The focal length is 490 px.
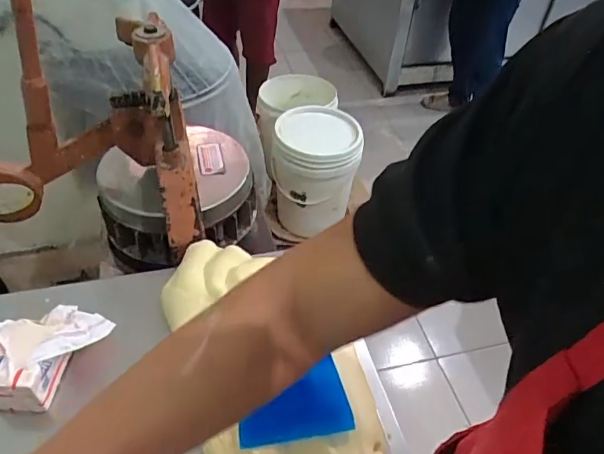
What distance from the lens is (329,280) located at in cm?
34.2

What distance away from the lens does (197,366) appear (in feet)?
1.112

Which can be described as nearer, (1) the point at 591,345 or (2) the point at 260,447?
(1) the point at 591,345

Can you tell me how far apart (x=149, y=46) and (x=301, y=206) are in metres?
1.055

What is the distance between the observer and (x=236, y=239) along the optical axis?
0.977m

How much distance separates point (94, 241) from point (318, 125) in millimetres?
842

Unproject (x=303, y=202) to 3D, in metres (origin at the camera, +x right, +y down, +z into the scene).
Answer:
(0.006, -0.084, 1.693)

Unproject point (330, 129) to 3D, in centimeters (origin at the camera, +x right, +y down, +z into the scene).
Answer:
(10.0, -33.8, 168.8)

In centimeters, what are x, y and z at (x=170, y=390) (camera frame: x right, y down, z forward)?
(-9.0, 11.1, 33.1)

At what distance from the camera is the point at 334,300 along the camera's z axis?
13.58 inches

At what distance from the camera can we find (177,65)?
1.251 m

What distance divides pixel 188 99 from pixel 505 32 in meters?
1.925

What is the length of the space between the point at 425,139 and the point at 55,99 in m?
1.147

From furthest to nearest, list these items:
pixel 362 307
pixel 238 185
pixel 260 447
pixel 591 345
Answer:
pixel 238 185
pixel 260 447
pixel 362 307
pixel 591 345

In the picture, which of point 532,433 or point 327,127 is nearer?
point 532,433

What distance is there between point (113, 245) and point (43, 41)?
54.7 cm

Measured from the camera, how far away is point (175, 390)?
13.09 inches

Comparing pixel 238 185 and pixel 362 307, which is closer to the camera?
pixel 362 307

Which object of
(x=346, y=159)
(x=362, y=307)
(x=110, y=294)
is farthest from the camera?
(x=346, y=159)

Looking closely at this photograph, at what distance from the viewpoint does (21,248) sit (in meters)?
1.543

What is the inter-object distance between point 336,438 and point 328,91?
1.683m

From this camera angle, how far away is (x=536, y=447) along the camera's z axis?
0.786ft

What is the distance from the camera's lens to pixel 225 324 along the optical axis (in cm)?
35.3
